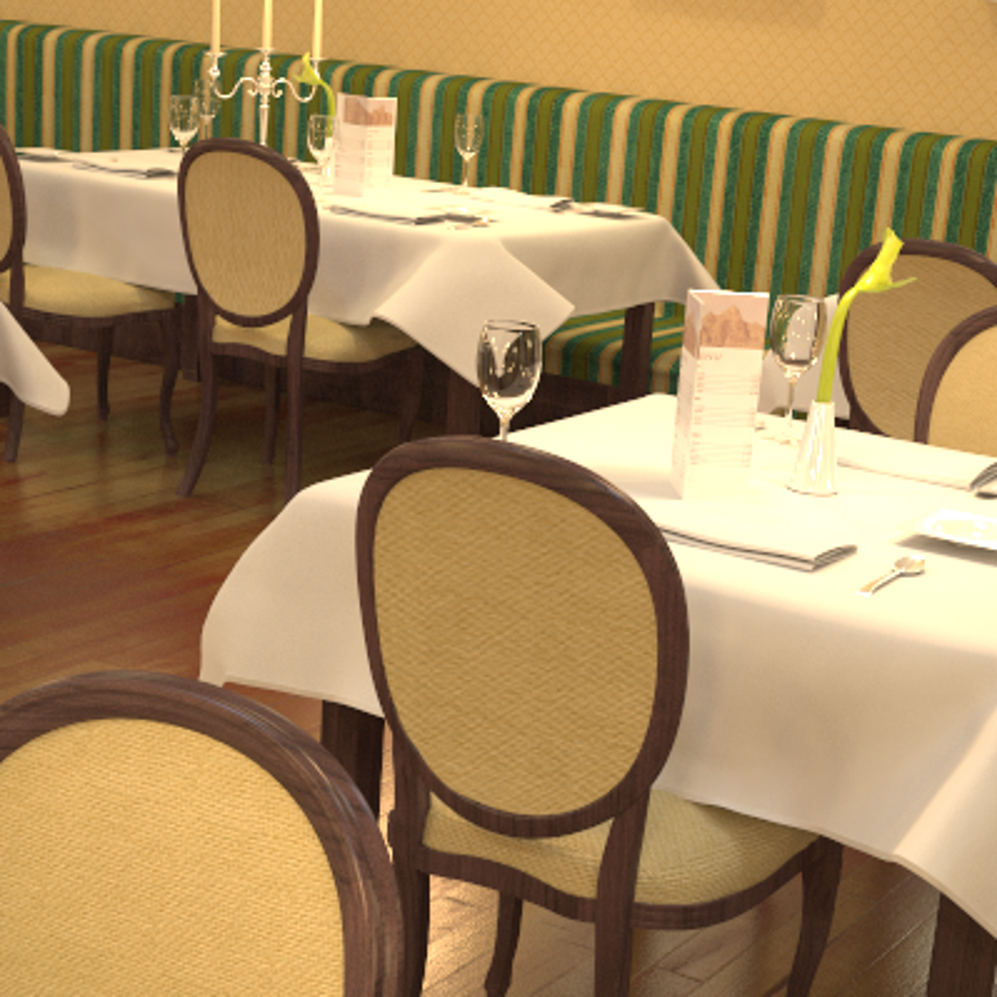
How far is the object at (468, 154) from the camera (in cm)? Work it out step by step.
Edge pixels: (464, 110), (464, 191)
True span: about 23.9 cm
Span in the image = 191 - 110 = 81 px
Focal length: about 2220 px
Depth = focal length * true span / span in the image = 2220 * 23.9 / 81 = 655.0 cm
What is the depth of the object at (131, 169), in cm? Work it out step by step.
Edge pixels: (72, 161), (177, 172)
True span: about 29.9 cm
Span in the image = sqrt((177 - 72)^2 + (172 - 161)^2) = 106 px
Depth = focal length * true span / span in the image = 2220 * 29.9 / 106 = 626.2 cm
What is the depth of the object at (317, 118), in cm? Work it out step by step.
Edge pixels: (315, 45), (325, 177)
True span: about 37.9 cm
Span in the image = sqrt((325 - 315)^2 + (177 - 45)^2) = 132 px
Depth = focal length * true span / span in the image = 2220 * 37.9 / 132 = 637.4 cm
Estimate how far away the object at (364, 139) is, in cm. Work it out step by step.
Edge pixels: (368, 96), (360, 198)
True span: about 28.7 cm
Span in the image = sqrt((368 - 360)^2 + (198 - 96)^2) = 102 px
Depth = focal length * true span / span in the image = 2220 * 28.7 / 102 = 624.6 cm
